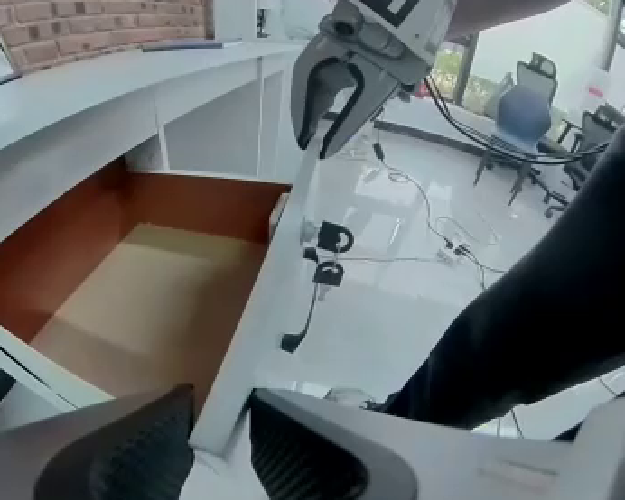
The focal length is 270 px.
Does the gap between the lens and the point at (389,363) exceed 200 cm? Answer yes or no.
No
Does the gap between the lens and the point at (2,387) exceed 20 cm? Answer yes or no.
Yes
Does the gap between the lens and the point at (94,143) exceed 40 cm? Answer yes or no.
No
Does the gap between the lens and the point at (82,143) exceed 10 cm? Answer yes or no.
Yes
